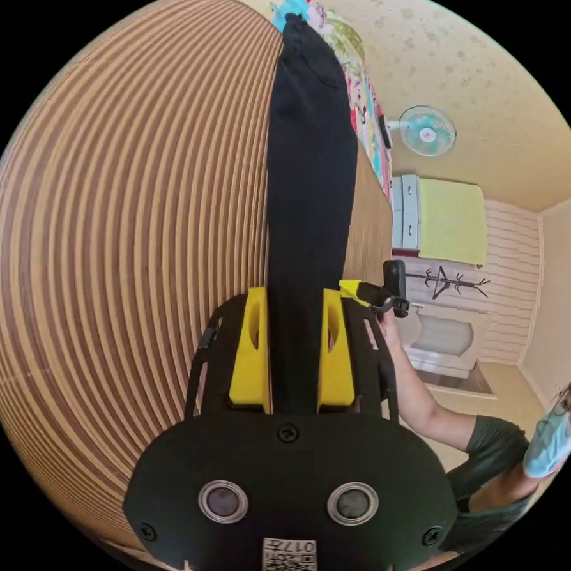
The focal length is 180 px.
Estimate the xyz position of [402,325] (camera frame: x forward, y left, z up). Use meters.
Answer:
(2.204, -1.677, -0.568)

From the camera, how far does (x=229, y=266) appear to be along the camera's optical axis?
0.129m

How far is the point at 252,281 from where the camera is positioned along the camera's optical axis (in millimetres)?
150

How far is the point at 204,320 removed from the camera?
117mm

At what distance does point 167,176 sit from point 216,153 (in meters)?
0.040

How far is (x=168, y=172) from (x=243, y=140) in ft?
0.224

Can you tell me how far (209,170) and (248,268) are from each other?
3.15 inches

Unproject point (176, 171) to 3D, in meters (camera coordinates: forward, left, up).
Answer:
(0.084, 0.066, 0.067)

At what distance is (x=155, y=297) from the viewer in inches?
3.50

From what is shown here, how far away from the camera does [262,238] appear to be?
15.3 cm

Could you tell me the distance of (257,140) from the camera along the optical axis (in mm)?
124

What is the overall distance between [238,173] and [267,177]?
1.31 inches

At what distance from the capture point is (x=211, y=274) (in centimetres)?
11.8

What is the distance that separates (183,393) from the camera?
0.104m

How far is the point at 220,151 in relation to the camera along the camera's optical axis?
102 millimetres

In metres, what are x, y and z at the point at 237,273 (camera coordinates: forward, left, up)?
(0.136, 0.037, 0.010)
